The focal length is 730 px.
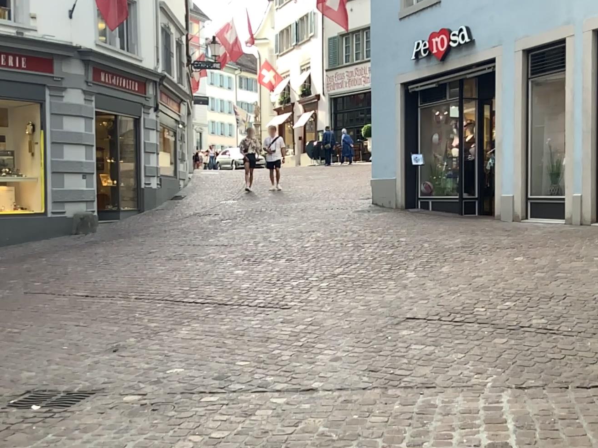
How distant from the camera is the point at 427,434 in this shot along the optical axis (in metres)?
3.29

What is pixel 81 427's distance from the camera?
3.81 meters

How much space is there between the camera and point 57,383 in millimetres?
4845

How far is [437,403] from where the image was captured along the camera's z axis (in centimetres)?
372

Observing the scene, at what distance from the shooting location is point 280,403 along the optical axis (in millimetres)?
3986

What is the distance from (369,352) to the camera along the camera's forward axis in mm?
4940

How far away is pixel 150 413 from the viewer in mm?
3997

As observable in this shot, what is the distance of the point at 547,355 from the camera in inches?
175
